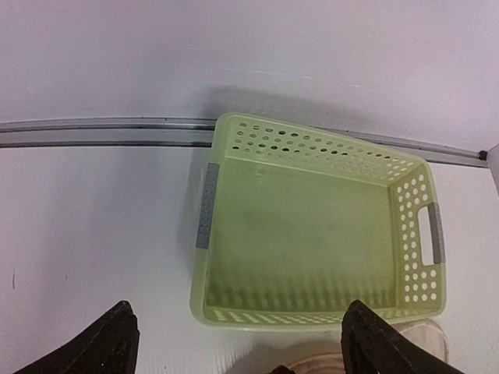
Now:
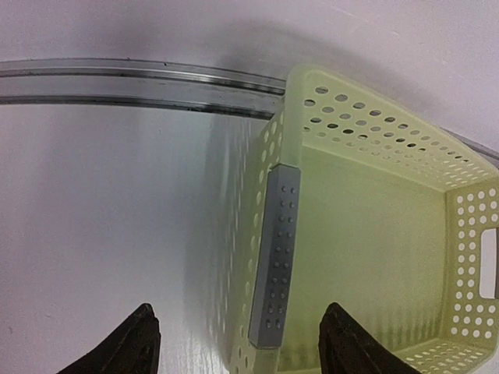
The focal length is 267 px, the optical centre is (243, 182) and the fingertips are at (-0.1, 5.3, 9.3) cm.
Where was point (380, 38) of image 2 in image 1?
[296, 82]
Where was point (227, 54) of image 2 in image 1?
[201, 109]
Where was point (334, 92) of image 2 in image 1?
[251, 125]
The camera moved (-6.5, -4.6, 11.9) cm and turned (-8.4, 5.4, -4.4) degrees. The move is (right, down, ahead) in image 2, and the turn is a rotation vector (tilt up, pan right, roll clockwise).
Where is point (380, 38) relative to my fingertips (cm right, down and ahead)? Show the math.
In image 1: (296, 82)
Lens distortion: too large to triangulate
Depth ≈ 17.9 cm
Right of the camera ≈ 11.4 cm
Down from the camera ≈ -12.0 cm
Offset = (right, down, depth) − fingertips = (11.4, -12.0, 17.9) − (-0.1, 5.3, 9.3) = (11.5, -17.3, 8.6) cm
Is that point where the fingertips would close? no
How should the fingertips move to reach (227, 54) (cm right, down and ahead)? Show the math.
In image 1: (201, 109)
Lens distortion: noticeable, but triangulation still works here
With the camera's turn undone = (201, 109) rotated by (8.4, -5.4, 4.4) degrees = (179, 59)
Shift in x = 179 − 227 = -48 px
Pixels from centre = 179 − 243 = -64 px
Depth = (focal length × move right − pixels from centre × move ahead) ÷ shift = (267 × (-6.5) − (-64) × 11.9) ÷ (-48) = (-1735.5 − (-761.6)) ÷ (-48) = -973.9 ÷ (-48) = 20.3 cm
Right of the camera ≈ -1.3 cm
Down from the camera ≈ -10.6 cm
Offset = (right, down, depth) − fingertips = (-1.3, -10.6, 20.3) − (-0.1, 5.3, 9.3) = (-1.2, -15.9, 11.0) cm
Is that point where the fingertips would close? no
